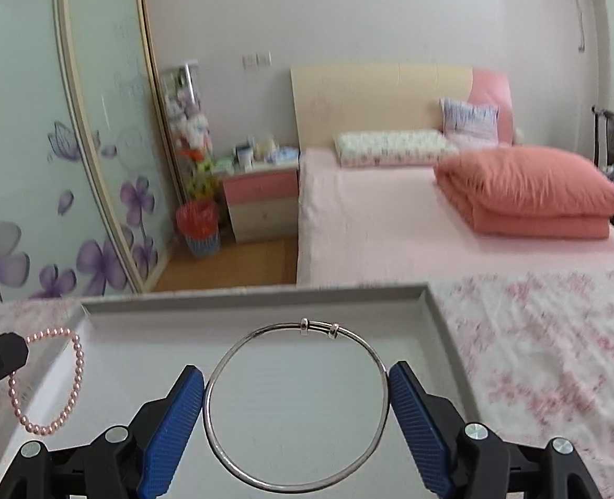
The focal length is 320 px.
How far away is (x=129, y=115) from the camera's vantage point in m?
1.534

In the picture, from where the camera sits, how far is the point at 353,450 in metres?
0.162

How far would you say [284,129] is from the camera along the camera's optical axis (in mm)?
2021

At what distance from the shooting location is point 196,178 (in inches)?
76.35

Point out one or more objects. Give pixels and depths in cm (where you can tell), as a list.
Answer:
- grey tray (442, 334): 20.7 cm
- thin silver bangle (217, 447)
- pink pearl bracelet (52, 380)

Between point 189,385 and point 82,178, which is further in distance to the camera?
point 82,178

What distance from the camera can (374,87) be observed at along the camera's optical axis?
180.9 centimetres

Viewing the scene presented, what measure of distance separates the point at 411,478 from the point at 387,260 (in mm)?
782

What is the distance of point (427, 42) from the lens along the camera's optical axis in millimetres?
1697

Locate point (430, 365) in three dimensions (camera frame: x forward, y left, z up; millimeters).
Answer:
(208, -89, -81)

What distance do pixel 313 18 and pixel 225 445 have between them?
7.150ft

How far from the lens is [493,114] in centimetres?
175.5

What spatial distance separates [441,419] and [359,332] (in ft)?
0.566

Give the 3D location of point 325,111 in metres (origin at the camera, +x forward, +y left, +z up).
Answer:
(1.884, -0.119, 0.865)

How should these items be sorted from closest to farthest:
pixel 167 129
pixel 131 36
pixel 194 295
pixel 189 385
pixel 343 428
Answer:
1. pixel 189 385
2. pixel 343 428
3. pixel 194 295
4. pixel 131 36
5. pixel 167 129

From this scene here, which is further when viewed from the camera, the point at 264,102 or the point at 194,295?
the point at 264,102

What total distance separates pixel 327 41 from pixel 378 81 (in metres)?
0.415

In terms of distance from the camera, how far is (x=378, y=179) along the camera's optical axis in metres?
1.457
